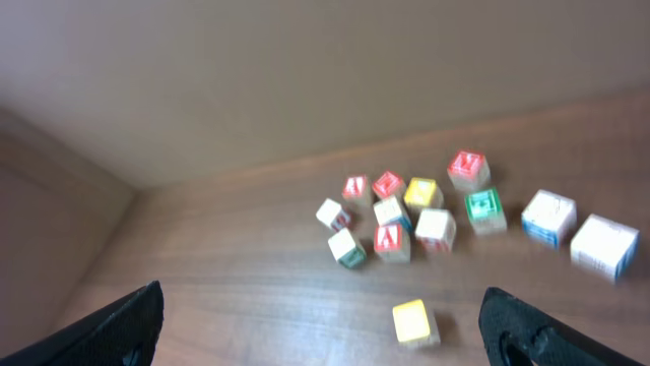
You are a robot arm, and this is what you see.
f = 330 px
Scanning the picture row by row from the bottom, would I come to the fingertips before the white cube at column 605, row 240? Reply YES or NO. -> YES
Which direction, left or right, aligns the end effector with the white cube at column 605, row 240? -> right
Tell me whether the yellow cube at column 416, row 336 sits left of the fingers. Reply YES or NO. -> NO
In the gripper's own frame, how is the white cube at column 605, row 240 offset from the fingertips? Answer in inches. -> right by 8.5in, down by 2.9in, forward by 5.5in
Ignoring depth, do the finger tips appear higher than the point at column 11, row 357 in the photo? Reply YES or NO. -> YES
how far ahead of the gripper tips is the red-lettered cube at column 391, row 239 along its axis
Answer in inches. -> 9.0in
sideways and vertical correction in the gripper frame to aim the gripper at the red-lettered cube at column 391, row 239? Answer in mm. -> right by 74mm, down by 134mm
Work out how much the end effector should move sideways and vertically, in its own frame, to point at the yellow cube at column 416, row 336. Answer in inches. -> right by 3.2in, down by 6.7in
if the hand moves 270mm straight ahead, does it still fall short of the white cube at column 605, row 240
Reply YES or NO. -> NO
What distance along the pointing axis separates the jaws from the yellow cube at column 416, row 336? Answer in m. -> 0.134m
